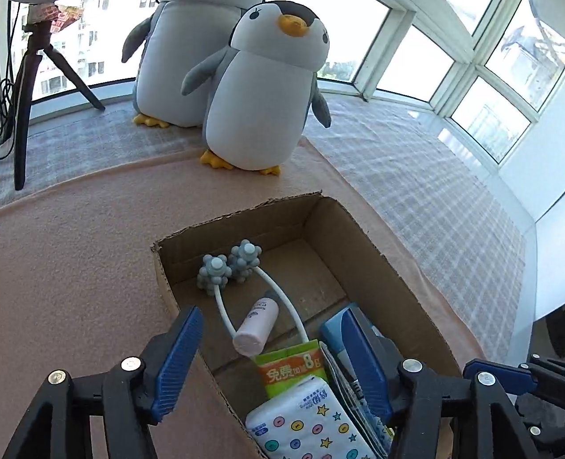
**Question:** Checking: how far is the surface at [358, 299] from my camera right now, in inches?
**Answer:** Roughly 10.0 in from the viewpoint.

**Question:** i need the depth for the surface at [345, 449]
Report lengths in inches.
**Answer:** Somewhere near 4.7 in.

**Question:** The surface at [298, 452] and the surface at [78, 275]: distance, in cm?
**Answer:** About 22.0 cm apart.

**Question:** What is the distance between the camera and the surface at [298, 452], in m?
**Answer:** Depth: 0.117 m.

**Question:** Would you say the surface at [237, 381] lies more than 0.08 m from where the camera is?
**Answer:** yes

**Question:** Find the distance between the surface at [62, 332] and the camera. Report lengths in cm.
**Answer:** I'd estimate 15.4 cm.

